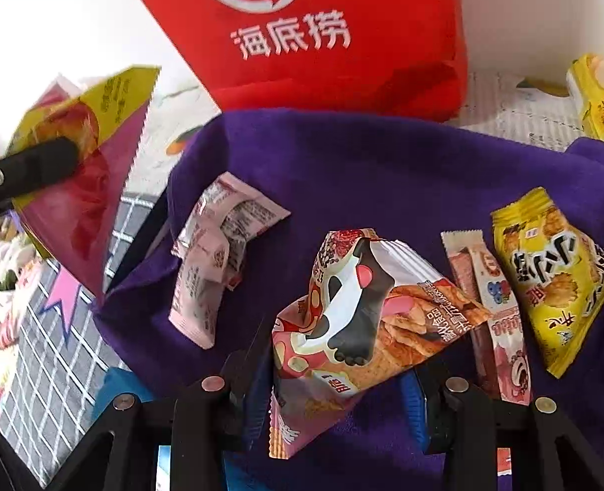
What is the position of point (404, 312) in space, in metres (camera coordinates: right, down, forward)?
(0.025, 0.017, 0.072)

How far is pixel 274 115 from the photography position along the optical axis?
21.8 cm

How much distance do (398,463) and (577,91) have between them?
0.952 feet

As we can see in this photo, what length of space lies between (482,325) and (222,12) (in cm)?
24.4

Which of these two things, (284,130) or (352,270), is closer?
(352,270)

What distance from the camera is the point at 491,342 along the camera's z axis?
99 mm

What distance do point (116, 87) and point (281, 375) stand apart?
136mm

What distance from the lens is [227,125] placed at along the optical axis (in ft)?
0.81

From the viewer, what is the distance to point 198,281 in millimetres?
177

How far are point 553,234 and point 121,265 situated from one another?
0.867 feet

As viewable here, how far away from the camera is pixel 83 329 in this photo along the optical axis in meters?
0.25

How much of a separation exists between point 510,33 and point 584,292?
242 mm

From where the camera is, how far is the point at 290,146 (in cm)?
21.8

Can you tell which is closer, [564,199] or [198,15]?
[564,199]

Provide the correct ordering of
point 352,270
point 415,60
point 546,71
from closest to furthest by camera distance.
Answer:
point 352,270 < point 415,60 < point 546,71

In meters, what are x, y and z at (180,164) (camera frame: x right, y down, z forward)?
(-0.103, -0.067, 0.235)

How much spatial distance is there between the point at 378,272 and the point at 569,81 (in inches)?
10.35

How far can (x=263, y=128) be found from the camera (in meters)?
0.23

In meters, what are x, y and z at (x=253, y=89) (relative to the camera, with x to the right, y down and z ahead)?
(-0.044, -0.132, 0.236)

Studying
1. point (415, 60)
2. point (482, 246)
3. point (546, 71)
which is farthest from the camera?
point (546, 71)

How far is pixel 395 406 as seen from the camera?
0.424 ft

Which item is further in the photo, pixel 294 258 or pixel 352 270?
pixel 294 258

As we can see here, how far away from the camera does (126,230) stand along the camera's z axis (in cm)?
28.1
